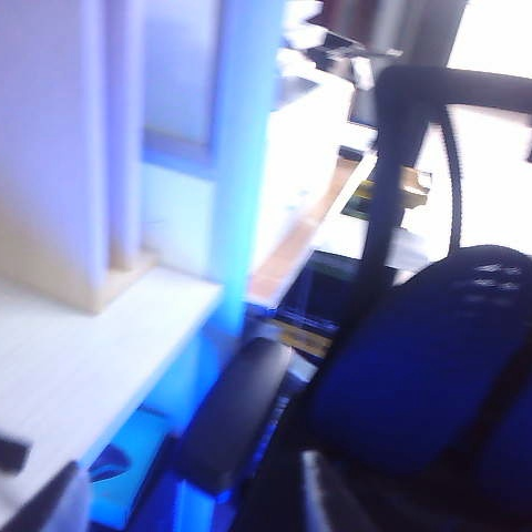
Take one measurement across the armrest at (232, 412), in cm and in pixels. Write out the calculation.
True span ≈ 7.3 cm
Edge pixels: (205, 399), (262, 428)
Span in the image = √((262 − 205)² + (428 − 399)²) = 64 px
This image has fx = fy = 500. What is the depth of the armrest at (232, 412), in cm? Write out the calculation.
Distance = focal length × true span / span in the image = 500 × 7.3 / 64 = 57.0 cm
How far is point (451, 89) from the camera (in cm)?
71.1
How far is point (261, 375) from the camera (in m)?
0.632
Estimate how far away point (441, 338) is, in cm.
65.7
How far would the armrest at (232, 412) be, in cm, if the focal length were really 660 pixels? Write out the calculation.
Distance = focal length × true span / span in the image = 660 × 7.3 / 64 = 75.3 cm
